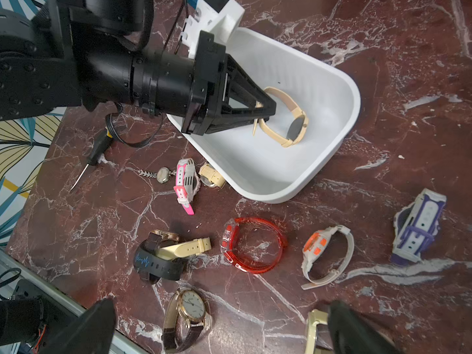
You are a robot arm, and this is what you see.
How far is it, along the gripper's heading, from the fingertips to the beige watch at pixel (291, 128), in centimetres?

23.6

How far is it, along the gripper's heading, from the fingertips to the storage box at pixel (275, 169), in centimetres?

21.6

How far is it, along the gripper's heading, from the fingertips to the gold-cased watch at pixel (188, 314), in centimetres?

10.7

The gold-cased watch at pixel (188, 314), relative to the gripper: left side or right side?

left

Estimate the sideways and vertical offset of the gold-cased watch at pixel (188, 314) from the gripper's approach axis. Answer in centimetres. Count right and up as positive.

(-3.5, -15.6)

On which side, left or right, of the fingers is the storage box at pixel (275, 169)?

right

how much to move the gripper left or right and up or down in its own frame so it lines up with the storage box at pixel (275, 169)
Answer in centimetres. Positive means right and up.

(7.8, -2.8)

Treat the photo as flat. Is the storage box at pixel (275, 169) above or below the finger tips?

Above

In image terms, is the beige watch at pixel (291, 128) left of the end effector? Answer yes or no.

No

